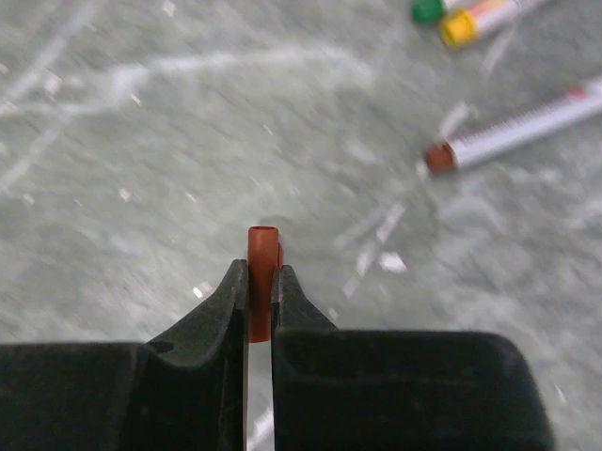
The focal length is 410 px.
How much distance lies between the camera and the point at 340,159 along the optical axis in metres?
0.15

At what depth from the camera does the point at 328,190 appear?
0.505 ft

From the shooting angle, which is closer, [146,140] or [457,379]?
[457,379]

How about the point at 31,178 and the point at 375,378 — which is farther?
the point at 31,178

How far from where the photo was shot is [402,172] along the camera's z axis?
0.15 m

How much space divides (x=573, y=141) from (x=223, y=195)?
0.430 ft

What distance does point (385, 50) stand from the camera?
0.486ft

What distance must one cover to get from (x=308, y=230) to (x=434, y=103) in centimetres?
6.5

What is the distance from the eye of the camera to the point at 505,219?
0.16 metres

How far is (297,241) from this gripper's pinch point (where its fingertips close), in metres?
0.02

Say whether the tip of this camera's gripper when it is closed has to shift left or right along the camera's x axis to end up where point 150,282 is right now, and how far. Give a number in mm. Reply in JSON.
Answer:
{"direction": "left", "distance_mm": 47}

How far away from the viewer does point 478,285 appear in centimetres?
15.9

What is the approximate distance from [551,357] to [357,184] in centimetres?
10.3

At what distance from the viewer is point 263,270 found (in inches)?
5.41

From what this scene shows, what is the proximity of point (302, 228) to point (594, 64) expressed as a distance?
12.1cm

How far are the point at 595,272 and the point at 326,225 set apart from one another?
10.4 cm

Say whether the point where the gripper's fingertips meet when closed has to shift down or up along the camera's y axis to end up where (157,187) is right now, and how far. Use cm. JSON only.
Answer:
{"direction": "up", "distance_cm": 3.2}

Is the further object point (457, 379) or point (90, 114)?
point (90, 114)

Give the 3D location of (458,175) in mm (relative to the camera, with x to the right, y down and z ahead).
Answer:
(58, -19, 154)

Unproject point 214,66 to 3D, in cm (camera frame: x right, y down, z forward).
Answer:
(-3.2, -5.8, 14.8)

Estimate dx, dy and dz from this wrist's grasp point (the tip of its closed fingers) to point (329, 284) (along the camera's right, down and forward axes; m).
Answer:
(0.023, 0.005, 0.010)

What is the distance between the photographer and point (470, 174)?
154 mm

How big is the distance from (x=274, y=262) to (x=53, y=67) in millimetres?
110

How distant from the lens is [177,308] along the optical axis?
0.521 feet

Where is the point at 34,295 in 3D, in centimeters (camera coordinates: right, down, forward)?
(-10.7, 2.8, 15.8)
